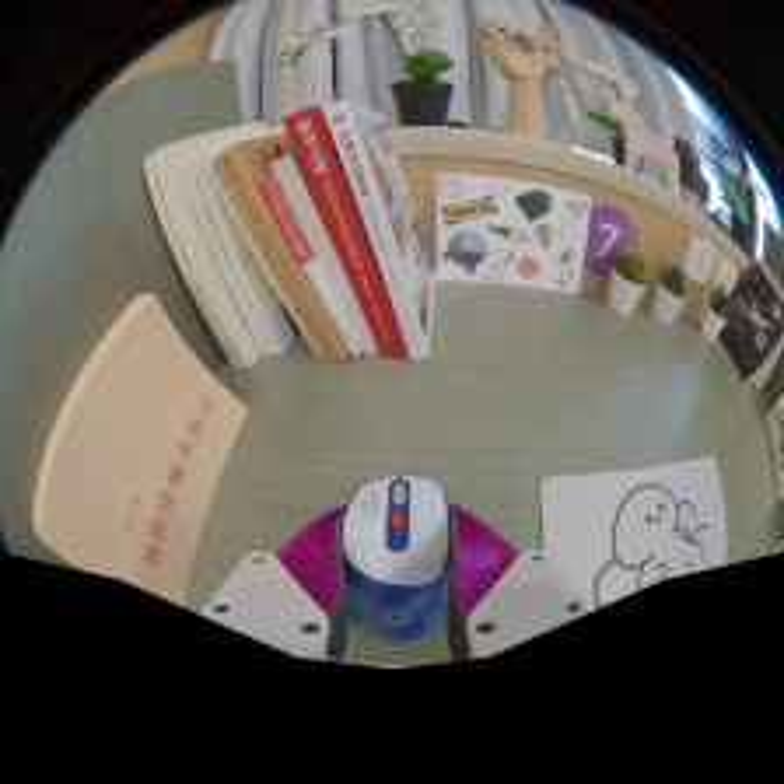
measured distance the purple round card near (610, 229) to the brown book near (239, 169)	0.447 meters
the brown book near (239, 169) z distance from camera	0.156 meters
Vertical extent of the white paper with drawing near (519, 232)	0.138 meters
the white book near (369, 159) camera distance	0.169 meters
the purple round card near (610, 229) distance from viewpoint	0.298 meters
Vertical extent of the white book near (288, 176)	0.194 meters
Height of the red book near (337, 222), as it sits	0.216 meters
